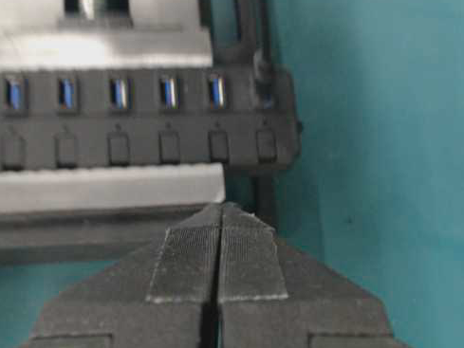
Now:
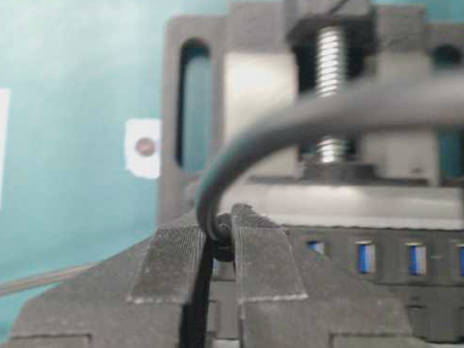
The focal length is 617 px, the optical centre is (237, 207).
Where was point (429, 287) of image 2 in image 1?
[180, 116]
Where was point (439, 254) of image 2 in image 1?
[190, 88]
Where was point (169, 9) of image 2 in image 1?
out of view
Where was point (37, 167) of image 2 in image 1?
out of view
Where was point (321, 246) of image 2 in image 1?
[75, 83]
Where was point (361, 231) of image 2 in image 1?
[115, 72]
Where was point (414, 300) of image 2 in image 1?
[167, 127]
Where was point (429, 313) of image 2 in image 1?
[182, 138]
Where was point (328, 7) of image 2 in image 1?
out of view
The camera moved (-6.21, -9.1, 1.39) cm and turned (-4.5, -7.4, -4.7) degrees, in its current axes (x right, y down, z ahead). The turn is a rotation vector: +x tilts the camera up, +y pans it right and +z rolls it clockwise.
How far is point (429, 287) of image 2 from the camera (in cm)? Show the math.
Match in image 1: (180, 116)
Lens distortion: small
Without the rotation = (180, 116) rotated by (4.5, 7.4, 4.7) degrees = (269, 65)
Shift in y = 65 − 287 = -222 px
Pixels from centre = 65 − 207 = -142 px
Depth = (focal length × move down − pixels from centre × move ahead) / shift = (617 × (-9.1) − (-142) × 1.39) / (-222) = (-5614.7 − (-197.38)) / (-222) = -5417.32 / (-222) = 24.4 cm
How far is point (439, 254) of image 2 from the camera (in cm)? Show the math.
Match in image 1: (190, 88)
Lens distortion: small
Without the rotation = (190, 88) rotated by (4.5, 7.4, 4.7) degrees = (282, 37)
Shift in y = 37 − 254 = -217 px
Pixels from centre = 37 − 207 = -170 px
Depth = (focal length × move down − pixels from centre × move ahead) / shift = (617 × (-9.1) − (-170) × 1.39) / (-217) = (-5614.7 − (-236.3)) / (-217) = -5378.4 / (-217) = 24.8 cm
